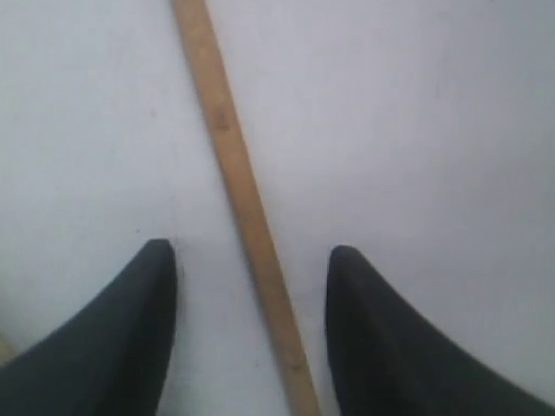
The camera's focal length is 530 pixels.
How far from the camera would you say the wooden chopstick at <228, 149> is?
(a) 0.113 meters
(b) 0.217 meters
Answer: (a)
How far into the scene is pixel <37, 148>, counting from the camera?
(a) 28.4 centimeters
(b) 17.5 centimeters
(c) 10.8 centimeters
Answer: (c)
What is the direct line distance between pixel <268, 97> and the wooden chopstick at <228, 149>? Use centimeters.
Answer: 1.4 centimeters
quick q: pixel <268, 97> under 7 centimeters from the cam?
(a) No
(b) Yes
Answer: (a)
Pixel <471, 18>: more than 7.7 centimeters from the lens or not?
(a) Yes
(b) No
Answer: (a)
